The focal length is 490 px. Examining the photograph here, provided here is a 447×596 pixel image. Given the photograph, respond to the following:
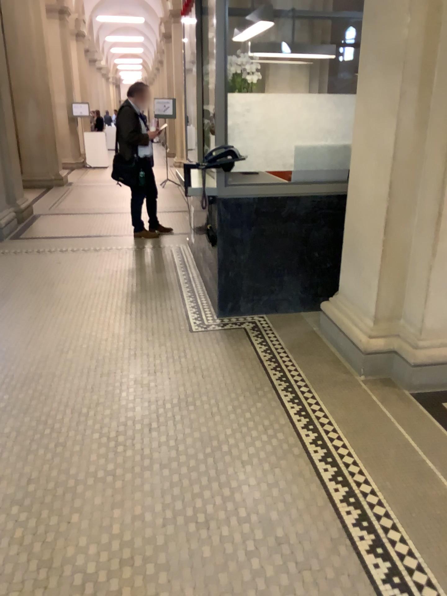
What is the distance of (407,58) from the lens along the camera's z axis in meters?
2.49

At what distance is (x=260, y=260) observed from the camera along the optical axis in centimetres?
368

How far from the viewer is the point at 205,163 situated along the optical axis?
10.5 feet

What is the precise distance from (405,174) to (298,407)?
1372 mm

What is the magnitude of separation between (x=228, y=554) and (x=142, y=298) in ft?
8.81

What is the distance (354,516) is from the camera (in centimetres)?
188

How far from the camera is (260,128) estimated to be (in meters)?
3.39

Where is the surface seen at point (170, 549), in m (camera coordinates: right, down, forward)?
(-0.19, 0.90, 1.75)

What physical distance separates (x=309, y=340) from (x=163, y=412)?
1277mm

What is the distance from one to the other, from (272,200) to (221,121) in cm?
65

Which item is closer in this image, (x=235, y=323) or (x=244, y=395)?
(x=244, y=395)

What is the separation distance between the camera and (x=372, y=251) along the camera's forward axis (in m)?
2.86

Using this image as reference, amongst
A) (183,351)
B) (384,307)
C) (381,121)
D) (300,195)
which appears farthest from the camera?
(300,195)

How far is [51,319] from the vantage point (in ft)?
12.3

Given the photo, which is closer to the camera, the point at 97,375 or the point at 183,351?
the point at 97,375

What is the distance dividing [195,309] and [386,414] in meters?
1.79

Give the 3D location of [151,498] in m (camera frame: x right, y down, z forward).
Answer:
(-0.29, 0.81, 1.98)

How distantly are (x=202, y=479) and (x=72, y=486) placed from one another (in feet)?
1.78

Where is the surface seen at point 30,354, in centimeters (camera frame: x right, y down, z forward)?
(-126, 38, 320)

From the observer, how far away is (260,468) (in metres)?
2.16

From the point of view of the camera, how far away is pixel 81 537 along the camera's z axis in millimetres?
1796

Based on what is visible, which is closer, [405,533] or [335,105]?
[405,533]

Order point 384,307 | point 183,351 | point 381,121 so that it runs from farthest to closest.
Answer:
point 183,351 → point 384,307 → point 381,121
